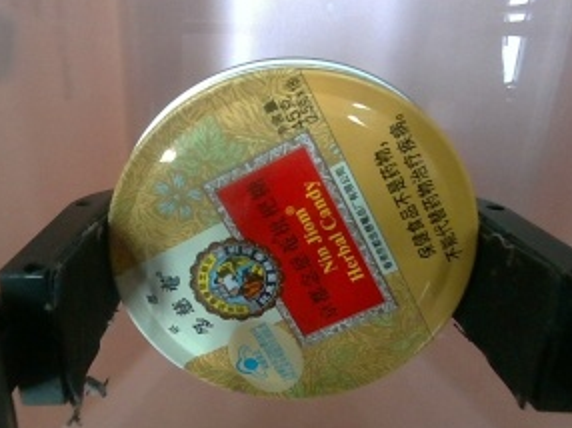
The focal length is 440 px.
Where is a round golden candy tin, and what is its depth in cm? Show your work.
Pixel: (293, 219)
Opposite edges: (111, 229), (477, 229)
Span in pixels = 477 - 111 = 366 px
Real span ≈ 6.8 cm
Depth = focal length × real span / span in pixels = 440 × 6.8 / 366 = 8.2 cm
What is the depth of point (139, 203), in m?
0.08
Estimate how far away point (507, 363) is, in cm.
7.6
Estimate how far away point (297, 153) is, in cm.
7.6
